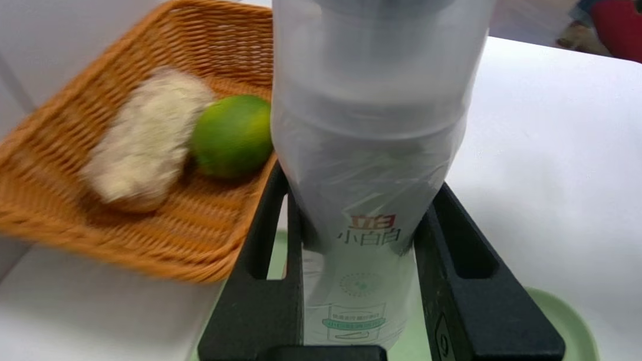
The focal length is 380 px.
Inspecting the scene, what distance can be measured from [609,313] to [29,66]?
47.2 centimetres

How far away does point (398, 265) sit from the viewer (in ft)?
0.43

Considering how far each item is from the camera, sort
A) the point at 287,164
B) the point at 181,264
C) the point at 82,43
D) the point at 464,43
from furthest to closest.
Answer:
1. the point at 82,43
2. the point at 181,264
3. the point at 287,164
4. the point at 464,43

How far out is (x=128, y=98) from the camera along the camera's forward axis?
32.9cm

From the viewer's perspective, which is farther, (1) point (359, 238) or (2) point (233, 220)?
(2) point (233, 220)

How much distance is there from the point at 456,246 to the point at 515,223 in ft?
0.84

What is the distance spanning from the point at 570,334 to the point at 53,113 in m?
0.42

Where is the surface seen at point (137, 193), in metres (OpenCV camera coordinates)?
(-0.140, 0.010, 0.289)

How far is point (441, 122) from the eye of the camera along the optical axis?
0.10 meters

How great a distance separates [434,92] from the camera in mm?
93

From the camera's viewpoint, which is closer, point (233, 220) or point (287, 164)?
point (287, 164)

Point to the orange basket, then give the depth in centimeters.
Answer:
(122,220), 31.2 centimeters

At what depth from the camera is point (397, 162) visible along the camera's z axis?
10.1cm

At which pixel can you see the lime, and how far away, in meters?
(233, 134), 0.302 meters

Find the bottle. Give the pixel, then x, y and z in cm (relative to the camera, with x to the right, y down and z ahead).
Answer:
(370, 138), at (1.3, -1.1, 9.7)

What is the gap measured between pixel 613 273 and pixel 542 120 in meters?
0.19

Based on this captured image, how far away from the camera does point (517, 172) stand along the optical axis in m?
0.38

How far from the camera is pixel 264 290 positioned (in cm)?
9.6

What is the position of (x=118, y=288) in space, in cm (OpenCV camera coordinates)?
(-15.4, 8.2, 29.0)

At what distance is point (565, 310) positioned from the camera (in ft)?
0.94
